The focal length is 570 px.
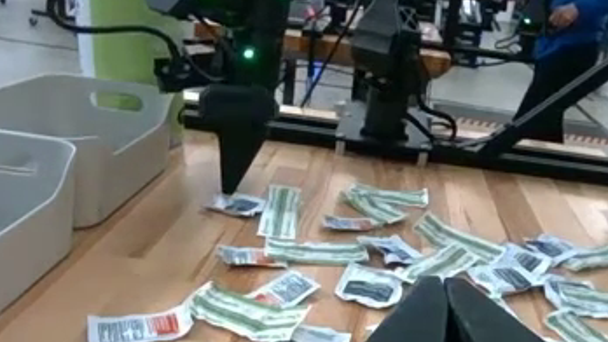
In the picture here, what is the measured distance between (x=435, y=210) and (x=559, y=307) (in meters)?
0.20

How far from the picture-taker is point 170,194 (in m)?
0.58

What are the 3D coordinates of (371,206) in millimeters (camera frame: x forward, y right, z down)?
(585, 71, 37)

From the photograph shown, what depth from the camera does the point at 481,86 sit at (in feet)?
11.22

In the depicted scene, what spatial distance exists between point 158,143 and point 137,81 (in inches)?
4.25

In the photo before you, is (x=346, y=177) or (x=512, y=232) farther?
(x=346, y=177)

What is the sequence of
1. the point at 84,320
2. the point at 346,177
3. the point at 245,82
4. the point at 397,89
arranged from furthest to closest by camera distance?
1. the point at 397,89
2. the point at 346,177
3. the point at 245,82
4. the point at 84,320

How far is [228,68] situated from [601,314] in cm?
38.8

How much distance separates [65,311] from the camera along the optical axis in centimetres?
39.3

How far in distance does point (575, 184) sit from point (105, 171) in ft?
1.85

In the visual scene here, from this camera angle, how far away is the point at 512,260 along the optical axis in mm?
491

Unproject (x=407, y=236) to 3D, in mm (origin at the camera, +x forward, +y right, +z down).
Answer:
(533, 100, 63)

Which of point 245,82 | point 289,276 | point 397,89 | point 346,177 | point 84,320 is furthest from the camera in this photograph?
point 397,89

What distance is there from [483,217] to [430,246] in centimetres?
10.7

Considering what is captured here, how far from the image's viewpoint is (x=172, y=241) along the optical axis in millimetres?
493

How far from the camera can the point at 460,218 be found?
578 millimetres

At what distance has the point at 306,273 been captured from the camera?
0.46 metres

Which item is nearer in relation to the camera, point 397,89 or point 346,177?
point 346,177

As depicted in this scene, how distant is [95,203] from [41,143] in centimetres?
6.1

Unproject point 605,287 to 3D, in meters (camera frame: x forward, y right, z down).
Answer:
(0.463, 0.268, 0.103)

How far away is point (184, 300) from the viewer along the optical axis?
0.41 meters

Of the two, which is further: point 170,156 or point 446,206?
point 170,156

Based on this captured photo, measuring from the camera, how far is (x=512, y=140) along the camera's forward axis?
2.355 feet
